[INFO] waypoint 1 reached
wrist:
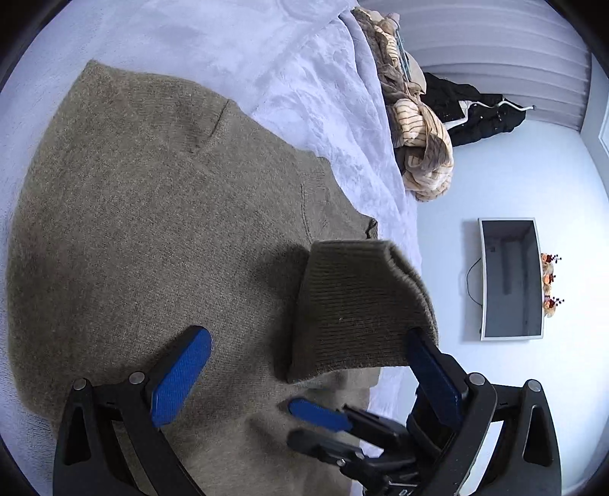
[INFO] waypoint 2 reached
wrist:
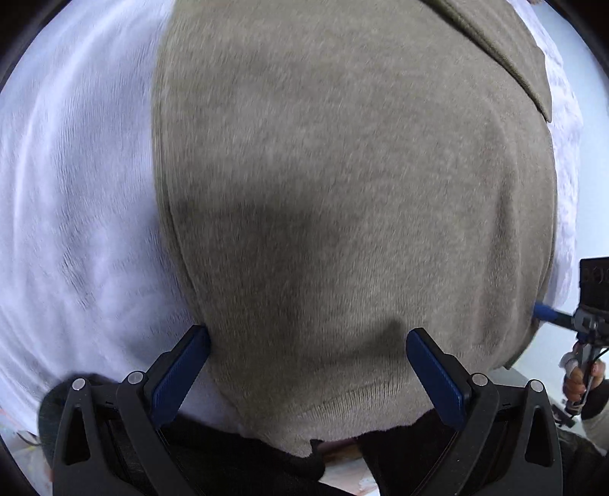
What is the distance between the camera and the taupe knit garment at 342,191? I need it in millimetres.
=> 106 mm
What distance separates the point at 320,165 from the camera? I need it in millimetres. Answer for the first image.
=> 207 mm
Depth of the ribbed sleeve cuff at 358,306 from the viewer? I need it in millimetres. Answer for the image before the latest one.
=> 134 mm
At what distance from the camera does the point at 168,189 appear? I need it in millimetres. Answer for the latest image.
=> 83 mm
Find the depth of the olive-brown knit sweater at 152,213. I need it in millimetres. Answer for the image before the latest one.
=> 92 mm
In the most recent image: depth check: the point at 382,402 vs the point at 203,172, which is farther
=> The point at 382,402
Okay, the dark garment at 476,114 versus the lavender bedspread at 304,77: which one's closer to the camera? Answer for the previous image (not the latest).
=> The lavender bedspread
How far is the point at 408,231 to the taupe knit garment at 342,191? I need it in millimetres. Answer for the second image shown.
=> 45 mm
